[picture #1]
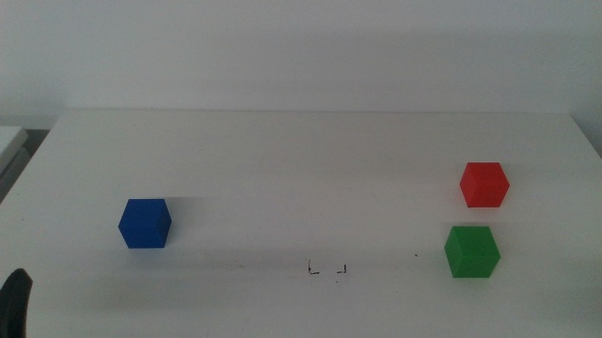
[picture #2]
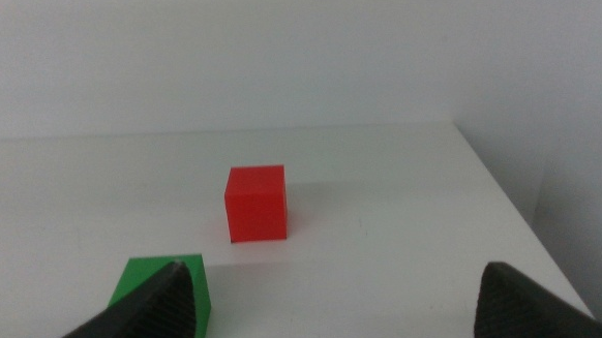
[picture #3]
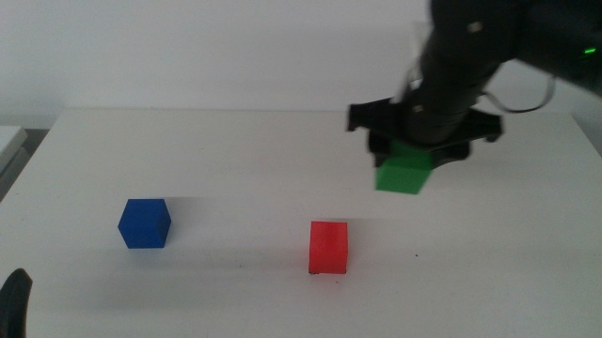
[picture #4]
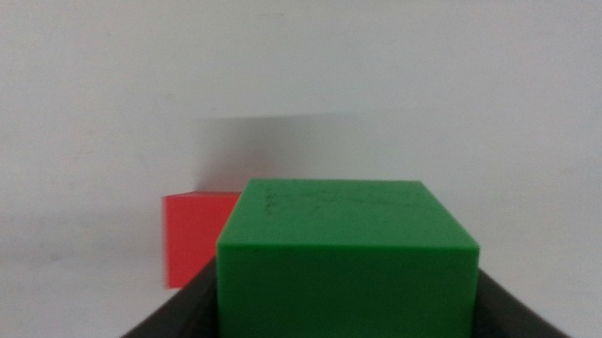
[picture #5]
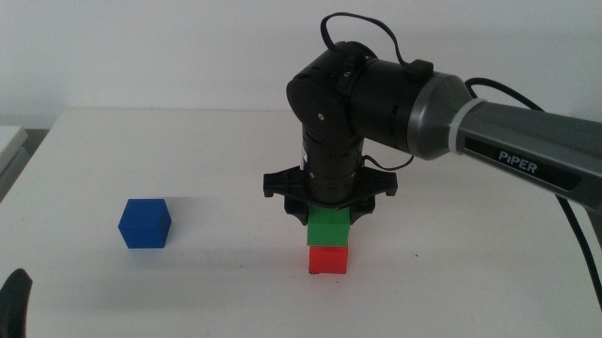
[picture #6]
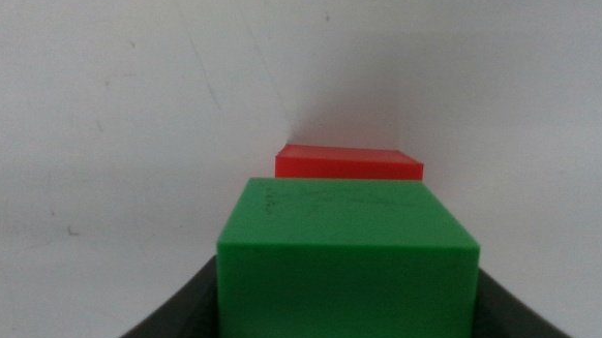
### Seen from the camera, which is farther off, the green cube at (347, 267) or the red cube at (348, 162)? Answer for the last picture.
red cube

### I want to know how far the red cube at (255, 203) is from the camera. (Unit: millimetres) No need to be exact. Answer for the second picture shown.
393

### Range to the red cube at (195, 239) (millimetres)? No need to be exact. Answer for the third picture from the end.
234

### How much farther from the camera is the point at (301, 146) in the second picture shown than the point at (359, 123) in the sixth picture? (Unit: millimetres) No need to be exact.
364

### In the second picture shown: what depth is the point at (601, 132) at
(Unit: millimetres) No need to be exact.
553

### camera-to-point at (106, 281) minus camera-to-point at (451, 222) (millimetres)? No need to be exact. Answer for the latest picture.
110

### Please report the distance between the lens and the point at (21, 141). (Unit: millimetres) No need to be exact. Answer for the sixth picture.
209

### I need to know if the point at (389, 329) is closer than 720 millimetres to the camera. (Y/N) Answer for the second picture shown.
Y

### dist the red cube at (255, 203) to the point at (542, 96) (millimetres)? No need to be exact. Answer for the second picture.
440

